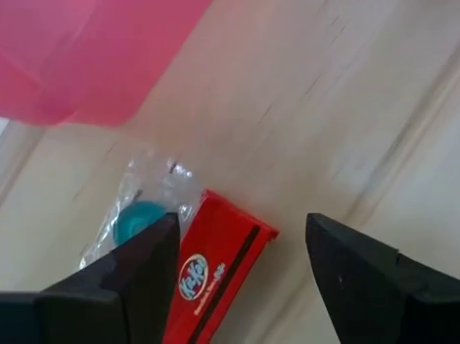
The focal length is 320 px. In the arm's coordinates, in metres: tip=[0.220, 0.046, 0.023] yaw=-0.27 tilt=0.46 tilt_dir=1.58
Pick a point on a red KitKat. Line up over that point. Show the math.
Red KitKat: pixel (217, 266)
Where the gripper would land: (247, 221)
Offset right in the image ≈ -0.012 m
Offset up in the image ≈ -0.019 m
Image right, in the arm's axes = (cos(yaw), sin(yaw)) = (cos(-0.27), sin(-0.27)) = (0.964, -0.267)
Image up, in the arm's axes = (-sin(yaw), cos(yaw)) = (0.267, 0.964)
Move = offset right × image right + offset up × image up = -0.012 × (0.964, -0.267) + (-0.019) × (0.267, 0.964) = (-0.017, -0.015) m
New position = tip + move = (0.220, 0.046) + (-0.017, -0.015) = (0.203, 0.031) m
Distance to move = √((-0.017)² + (-0.015)²) = 0.023 m
Already lined up (within 0.02 m)? 0.023 ≥ 0.02, so no
